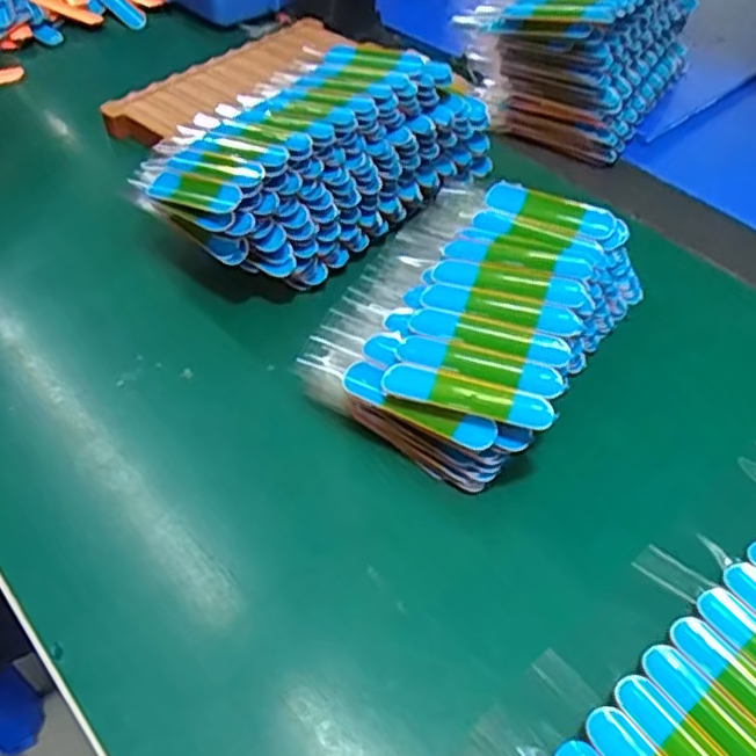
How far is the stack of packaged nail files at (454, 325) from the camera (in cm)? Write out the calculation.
Endpoints: (596, 205), (412, 463)
True size ~ 13.7 cm
Size in the image = sqrt((596 - 412)**2 + (463 - 205)**2) = 317 px
Focal length ~ 770 px
Depth = focal length * true size / size in the image = 770 * 13.7 / 317 = 33.3 cm
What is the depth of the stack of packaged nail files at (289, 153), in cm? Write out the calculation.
Endpoints: (193, 239), (451, 68)
True size ~ 15.8 cm
Size in the image = sqrt((451 - 193)**2 + (239 - 68)**2) = 310 px
Depth = focal length * true size / size in the image = 770 * 15.8 / 310 = 39.2 cm
